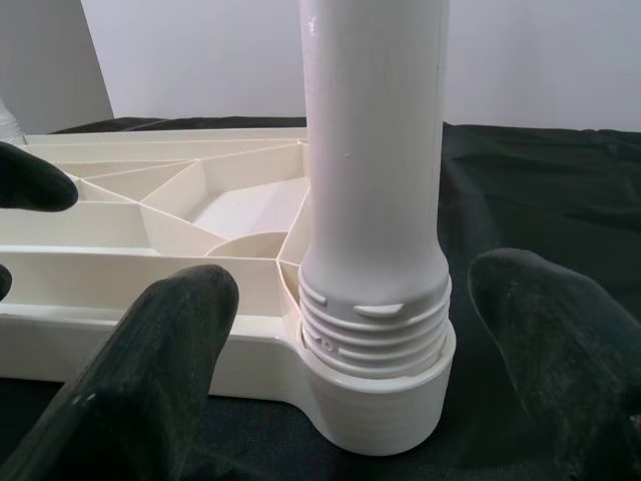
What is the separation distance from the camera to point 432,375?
117 millimetres

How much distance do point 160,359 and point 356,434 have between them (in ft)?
0.272

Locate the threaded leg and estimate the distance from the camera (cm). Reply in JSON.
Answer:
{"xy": [372, 150], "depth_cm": 9.2}

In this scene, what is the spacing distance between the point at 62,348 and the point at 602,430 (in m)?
0.168

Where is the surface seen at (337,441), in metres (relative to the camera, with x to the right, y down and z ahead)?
(0.005, 0.067, 0.130)

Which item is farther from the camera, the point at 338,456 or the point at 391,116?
the point at 338,456

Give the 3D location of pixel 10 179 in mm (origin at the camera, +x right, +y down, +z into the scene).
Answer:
(-129, -23, 166)

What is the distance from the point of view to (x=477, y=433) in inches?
5.07

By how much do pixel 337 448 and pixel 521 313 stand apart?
0.277 ft

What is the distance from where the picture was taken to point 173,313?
69 millimetres

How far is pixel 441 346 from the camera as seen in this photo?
122 mm

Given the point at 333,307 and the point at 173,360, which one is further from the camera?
the point at 333,307

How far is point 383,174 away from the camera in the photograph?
0.094m

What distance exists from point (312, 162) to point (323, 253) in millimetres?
25

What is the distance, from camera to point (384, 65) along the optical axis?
84 mm

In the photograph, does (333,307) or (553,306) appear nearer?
(553,306)

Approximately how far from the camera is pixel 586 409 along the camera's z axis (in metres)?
0.060

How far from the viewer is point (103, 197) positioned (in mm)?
249
